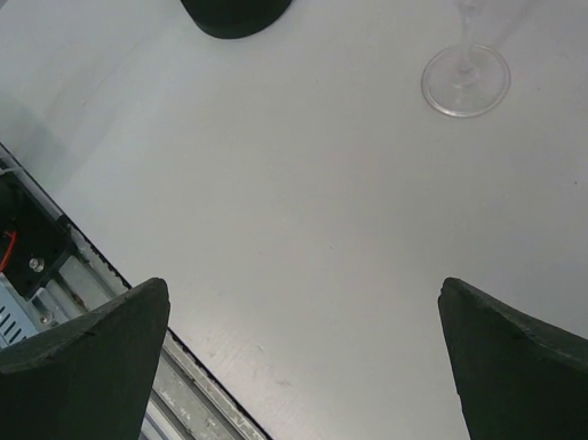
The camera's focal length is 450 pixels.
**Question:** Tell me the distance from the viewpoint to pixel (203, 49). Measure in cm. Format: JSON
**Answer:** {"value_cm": 46.3}

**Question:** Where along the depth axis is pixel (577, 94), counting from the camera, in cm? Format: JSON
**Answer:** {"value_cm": 33.9}

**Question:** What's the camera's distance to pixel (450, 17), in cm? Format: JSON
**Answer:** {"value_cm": 39.1}

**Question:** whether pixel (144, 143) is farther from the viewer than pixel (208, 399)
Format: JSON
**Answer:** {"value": true}

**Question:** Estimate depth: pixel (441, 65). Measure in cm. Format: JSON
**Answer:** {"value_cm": 37.9}

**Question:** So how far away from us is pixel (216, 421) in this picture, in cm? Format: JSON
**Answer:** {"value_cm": 34.6}

